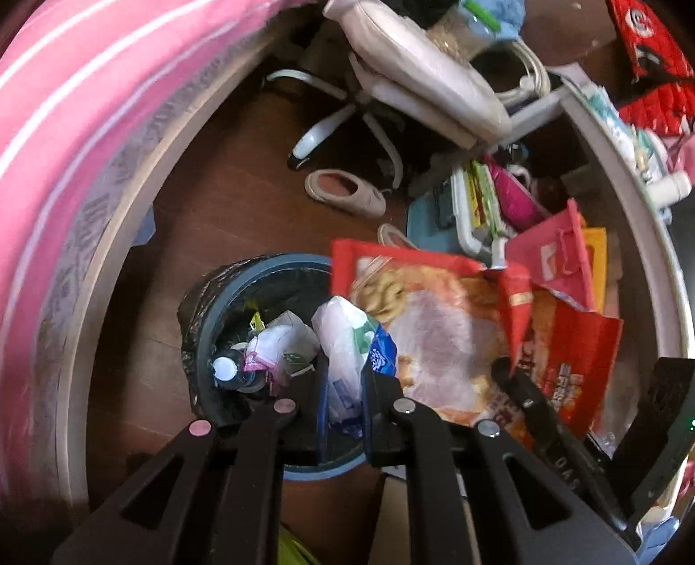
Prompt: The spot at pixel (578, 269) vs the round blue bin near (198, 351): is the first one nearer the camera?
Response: no

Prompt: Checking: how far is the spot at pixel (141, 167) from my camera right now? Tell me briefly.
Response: I'd estimate 25.8 centimeters.

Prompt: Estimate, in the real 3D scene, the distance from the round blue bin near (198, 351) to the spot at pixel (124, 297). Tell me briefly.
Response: I get 36.1 centimeters.

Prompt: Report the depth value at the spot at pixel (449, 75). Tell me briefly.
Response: That's 39.2 centimeters.

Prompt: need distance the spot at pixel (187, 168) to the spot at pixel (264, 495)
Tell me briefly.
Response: Roughly 69.9 centimeters in a straight line.

